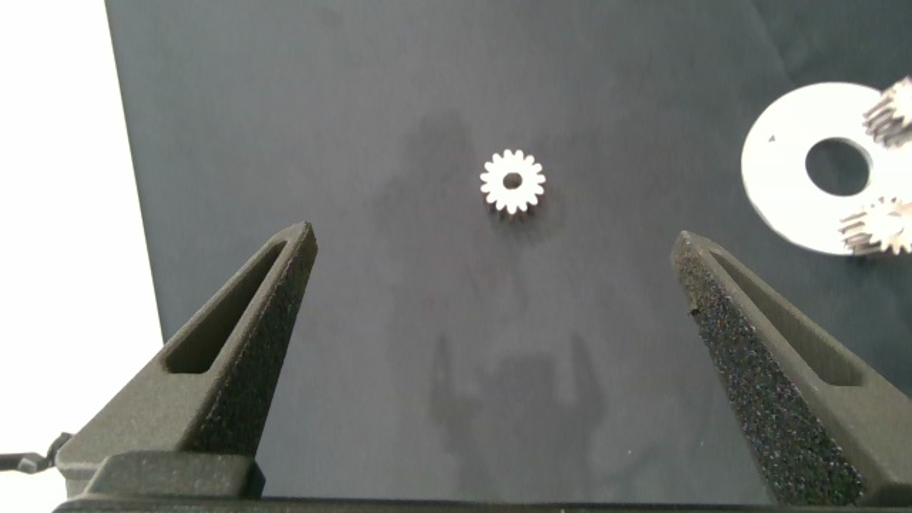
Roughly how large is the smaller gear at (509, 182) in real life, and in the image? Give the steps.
Real size ≈ 4.7 cm
Endpoints: (483, 182), (543, 182)
Size in the image = 543 - 483 = 60 px
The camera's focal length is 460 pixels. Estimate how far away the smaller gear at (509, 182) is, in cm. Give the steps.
Distance from the camera = focal length * real size / size in the image = 460 * 4.7 / 60 = 36.0 cm
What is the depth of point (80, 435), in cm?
6.6
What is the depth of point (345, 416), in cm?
38.1
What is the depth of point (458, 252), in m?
0.393
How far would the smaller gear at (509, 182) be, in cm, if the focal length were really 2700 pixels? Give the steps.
Distance from the camera = focal length * real size / size in the image = 2700 * 4.7 / 60 = 211.5 cm
